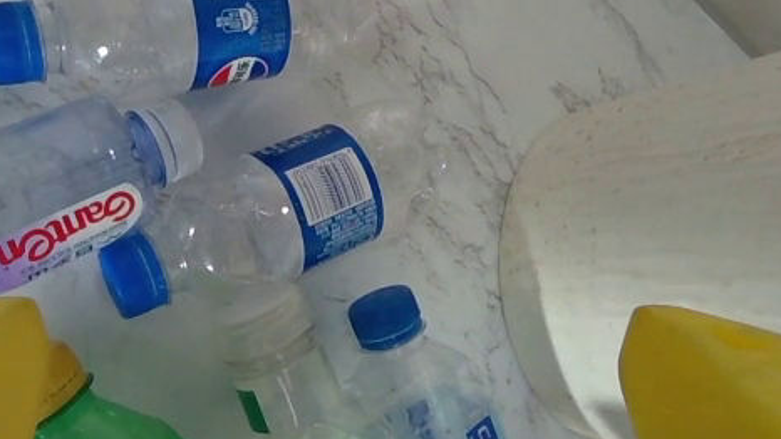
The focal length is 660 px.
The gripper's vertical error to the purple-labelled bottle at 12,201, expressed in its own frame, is 5.2 cm down.
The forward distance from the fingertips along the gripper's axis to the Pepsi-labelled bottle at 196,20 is 16.9 cm.
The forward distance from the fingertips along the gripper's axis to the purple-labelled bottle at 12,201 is 10.3 cm.
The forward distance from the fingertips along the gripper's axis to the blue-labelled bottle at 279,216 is 14.0 cm.
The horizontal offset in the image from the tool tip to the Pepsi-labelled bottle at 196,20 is 5.4 cm left.
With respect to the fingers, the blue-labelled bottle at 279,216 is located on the left.
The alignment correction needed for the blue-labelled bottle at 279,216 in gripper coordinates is 2.3 cm left and 8.4 cm down.
